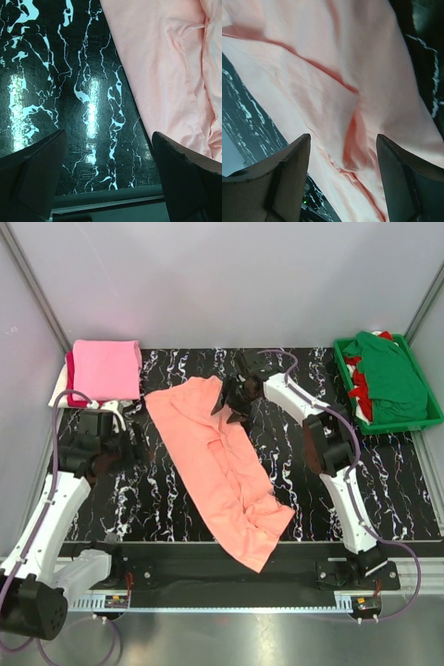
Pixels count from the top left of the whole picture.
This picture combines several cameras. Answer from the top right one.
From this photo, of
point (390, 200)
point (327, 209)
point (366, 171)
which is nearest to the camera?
point (390, 200)

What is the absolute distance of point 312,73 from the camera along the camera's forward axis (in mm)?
167

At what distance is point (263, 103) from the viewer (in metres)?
0.292

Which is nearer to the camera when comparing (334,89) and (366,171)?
(334,89)

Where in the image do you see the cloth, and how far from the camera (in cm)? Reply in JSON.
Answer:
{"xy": [329, 82], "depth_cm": 15.9}

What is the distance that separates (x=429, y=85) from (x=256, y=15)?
17.5cm

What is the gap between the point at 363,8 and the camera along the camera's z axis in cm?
11.5

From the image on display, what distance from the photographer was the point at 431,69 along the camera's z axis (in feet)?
0.376

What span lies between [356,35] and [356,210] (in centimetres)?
29.2

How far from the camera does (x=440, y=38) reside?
0.103 m

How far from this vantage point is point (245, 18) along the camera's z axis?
201 millimetres

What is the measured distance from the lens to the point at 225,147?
2.127ft

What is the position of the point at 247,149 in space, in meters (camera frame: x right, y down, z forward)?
(-0.240, 0.108, 0.541)

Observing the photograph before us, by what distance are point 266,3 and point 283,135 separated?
199 millimetres

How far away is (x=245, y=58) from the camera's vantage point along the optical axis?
9.40 inches

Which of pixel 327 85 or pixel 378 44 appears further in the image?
pixel 327 85

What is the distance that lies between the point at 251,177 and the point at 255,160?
0.555 metres

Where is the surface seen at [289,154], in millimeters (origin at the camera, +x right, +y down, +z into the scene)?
(-23, 23, 101)
